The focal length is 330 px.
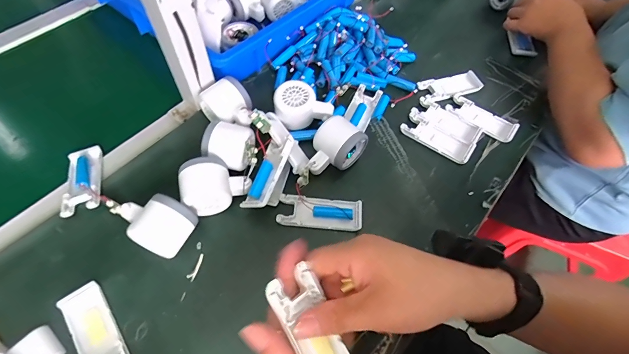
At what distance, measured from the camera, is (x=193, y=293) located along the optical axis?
0.37m

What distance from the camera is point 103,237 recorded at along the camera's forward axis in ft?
1.27

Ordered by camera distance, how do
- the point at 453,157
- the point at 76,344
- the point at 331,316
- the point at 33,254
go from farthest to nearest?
the point at 453,157 → the point at 33,254 → the point at 76,344 → the point at 331,316

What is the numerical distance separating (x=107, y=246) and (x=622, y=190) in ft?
2.52

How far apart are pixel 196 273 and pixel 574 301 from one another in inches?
14.88

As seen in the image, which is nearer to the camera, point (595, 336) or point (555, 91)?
point (595, 336)

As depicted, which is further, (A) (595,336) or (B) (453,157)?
(B) (453,157)

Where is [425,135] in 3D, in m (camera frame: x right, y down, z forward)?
(0.165, -0.062, 0.488)

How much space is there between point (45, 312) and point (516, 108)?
69.4 cm

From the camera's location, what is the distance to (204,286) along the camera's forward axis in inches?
14.69

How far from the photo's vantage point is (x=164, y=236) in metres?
0.36

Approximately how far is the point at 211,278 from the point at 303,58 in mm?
371

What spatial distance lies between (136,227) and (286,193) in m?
0.17

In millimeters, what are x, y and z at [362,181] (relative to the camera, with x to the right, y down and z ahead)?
(66, 6, 454)

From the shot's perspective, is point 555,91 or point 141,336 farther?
point 555,91

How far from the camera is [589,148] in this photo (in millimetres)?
447

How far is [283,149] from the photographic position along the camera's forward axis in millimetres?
414

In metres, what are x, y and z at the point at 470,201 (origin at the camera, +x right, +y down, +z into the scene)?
(0.211, 0.033, 0.443)

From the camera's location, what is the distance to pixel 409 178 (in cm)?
45.8

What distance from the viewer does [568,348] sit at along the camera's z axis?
12.02 inches

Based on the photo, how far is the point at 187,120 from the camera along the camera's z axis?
472mm

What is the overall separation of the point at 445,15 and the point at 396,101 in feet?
1.08

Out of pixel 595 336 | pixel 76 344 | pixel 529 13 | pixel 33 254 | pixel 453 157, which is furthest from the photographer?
pixel 529 13
